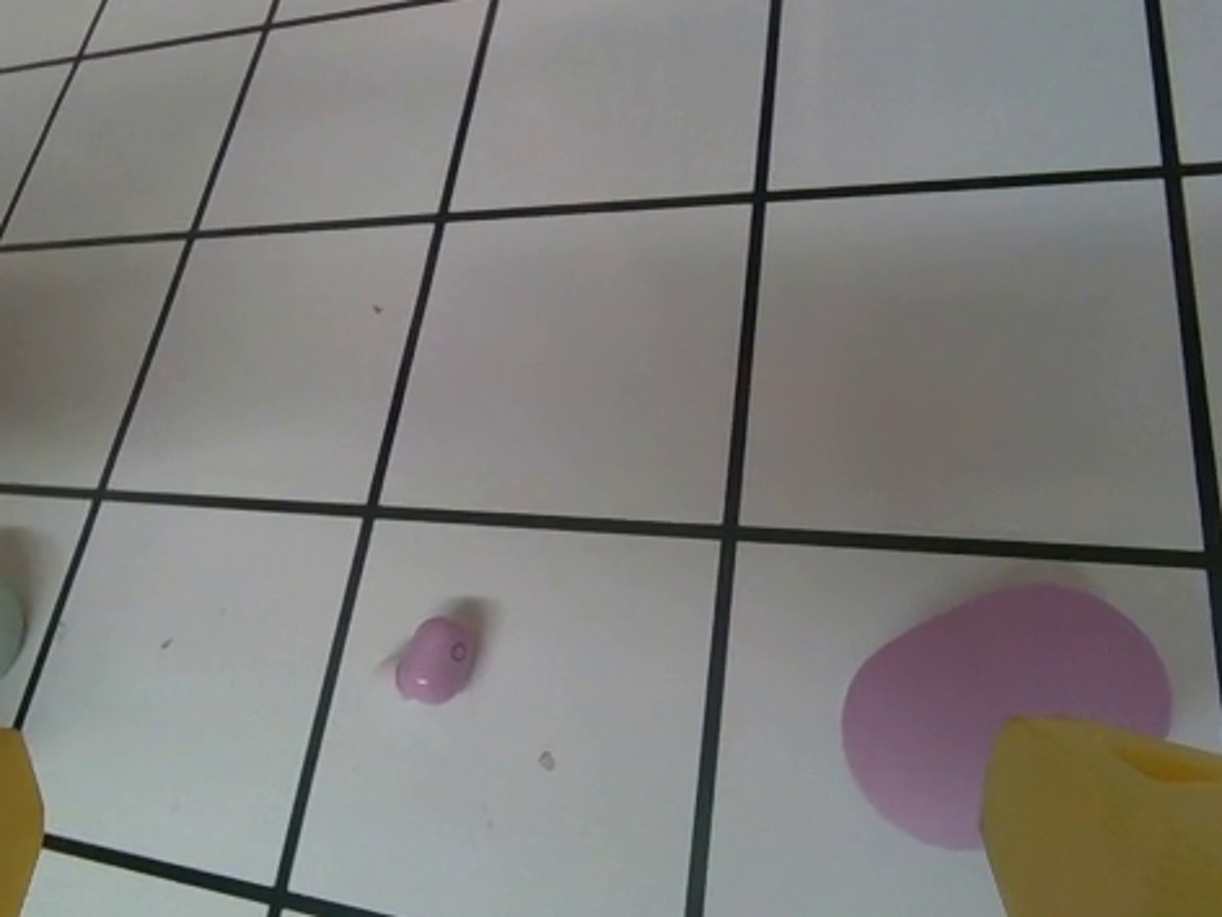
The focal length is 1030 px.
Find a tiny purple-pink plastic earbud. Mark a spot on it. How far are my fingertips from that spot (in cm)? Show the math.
Where the fingertips would meet: at (508, 777), depth ≈ 9.3 cm
Tiny purple-pink plastic earbud: at (438, 659), depth ≈ 24.7 cm
Forward = object depth - fingertip depth = 24.7 - 9.3 = 15.4 cm
Right of the fingertips ≈ -1.3 cm
Down from the fingertips ≈ 2.8 cm
Distance = sqrt(forward^2 + right^2 + down^2) = sqrt(15.4^2 + (-1.3)^2 + 2.8^2) = 15.7 cm
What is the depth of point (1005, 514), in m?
0.228
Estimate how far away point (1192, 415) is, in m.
0.223
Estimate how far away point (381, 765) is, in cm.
25.3
